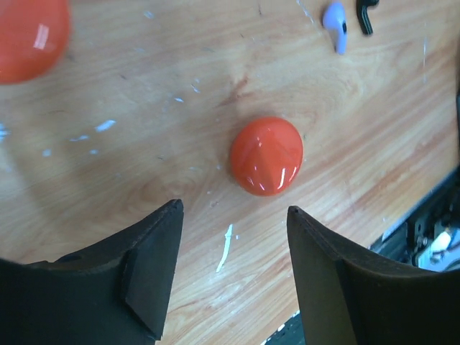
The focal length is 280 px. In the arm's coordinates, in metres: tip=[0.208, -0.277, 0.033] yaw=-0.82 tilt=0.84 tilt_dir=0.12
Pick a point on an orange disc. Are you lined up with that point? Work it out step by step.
Orange disc: at (267, 150)
Going straight down, the gripper lands at: (210, 197)
Gap right in the image ≈ 0.026 m
Gap up in the image ≈ 0.029 m
Image right, in the arm's axes = (cos(yaw), sin(yaw)) = (cos(-0.82), sin(-0.82)) = (0.682, -0.731)
Image up, in the arm's axes = (-sin(yaw), cos(yaw)) = (0.731, 0.682)
Move = gap right · image right + gap up · image up = 0.026 · (0.682, -0.731) + 0.029 · (0.731, 0.682) = (0.039, 0.001) m
Target = tip + move = (0.208, -0.277) + (0.039, 0.001) = (0.247, -0.276) m
Length of the move = √(0.039² + 0.001²) = 0.039 m
Lined up (within 0.02 m)? 0.039 ≥ 0.02, so no
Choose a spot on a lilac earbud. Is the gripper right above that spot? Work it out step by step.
Lilac earbud: at (334, 21)
Going straight down, the gripper lands at: (210, 197)
Gap right in the image ≈ 0.082 m
Gap up in the image ≈ 0.108 m
Image right, in the arm's axes = (cos(yaw), sin(yaw)) = (cos(-0.82), sin(-0.82)) = (0.682, -0.731)
Image up, in the arm's axes = (-sin(yaw), cos(yaw)) = (0.731, 0.682)
Move = gap right · image right + gap up · image up = 0.082 · (0.682, -0.731) + 0.108 · (0.731, 0.682) = (0.135, 0.014) m
Target = tip + move = (0.208, -0.277) + (0.135, 0.014) = (0.343, -0.263) m
Length of the move = √(0.135² + 0.014²) = 0.136 m
Lined up (within 0.02 m)? 0.136 ≥ 0.02, so no
